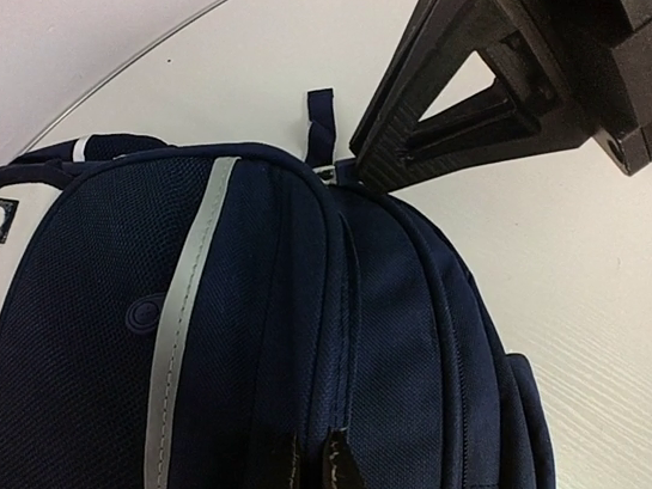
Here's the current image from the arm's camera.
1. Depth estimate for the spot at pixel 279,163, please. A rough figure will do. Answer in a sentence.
The spot at pixel 279,163 has a depth from the camera of 14 cm.
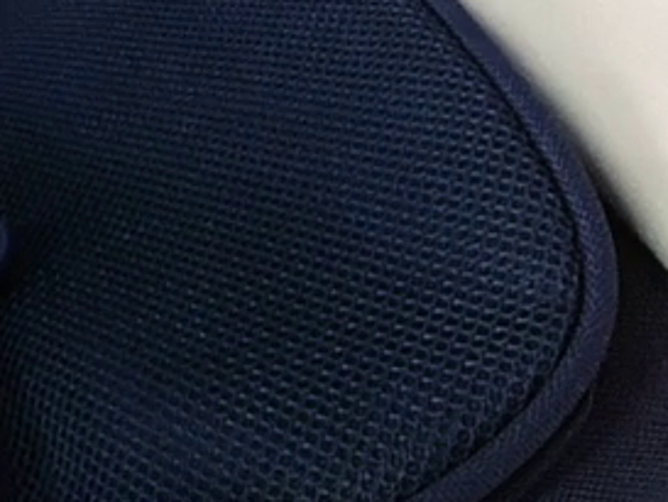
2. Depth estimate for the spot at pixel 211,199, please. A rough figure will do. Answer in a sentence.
The spot at pixel 211,199 has a depth from the camera of 14 cm.
